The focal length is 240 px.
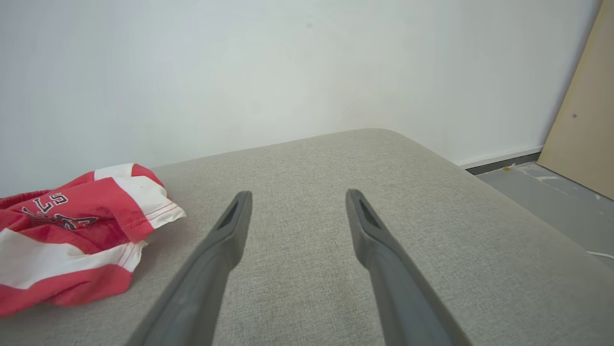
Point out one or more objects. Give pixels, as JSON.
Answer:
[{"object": "pale beige board", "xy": [585, 119]}]

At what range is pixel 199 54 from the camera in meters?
0.518

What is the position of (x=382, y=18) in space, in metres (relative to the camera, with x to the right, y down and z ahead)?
(0.184, -0.422, 0.563)

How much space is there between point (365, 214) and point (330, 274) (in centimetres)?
12.7

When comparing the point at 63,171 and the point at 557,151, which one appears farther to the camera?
the point at 557,151

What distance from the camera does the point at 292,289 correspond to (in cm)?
19.7

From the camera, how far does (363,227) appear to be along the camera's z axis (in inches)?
3.47

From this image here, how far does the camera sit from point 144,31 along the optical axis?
0.476 meters

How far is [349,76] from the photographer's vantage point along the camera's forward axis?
0.615 meters

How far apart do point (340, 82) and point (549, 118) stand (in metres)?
0.849

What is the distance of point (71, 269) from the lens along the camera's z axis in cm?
17.9

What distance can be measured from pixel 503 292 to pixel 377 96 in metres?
0.591

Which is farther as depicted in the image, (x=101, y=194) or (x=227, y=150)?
(x=227, y=150)

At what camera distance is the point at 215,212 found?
0.279 m

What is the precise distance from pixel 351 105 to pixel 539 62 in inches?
25.56

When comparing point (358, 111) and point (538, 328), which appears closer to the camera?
point (538, 328)

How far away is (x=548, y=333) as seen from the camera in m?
0.153

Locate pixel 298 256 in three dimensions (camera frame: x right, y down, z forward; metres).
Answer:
(-0.008, 0.062, 0.221)
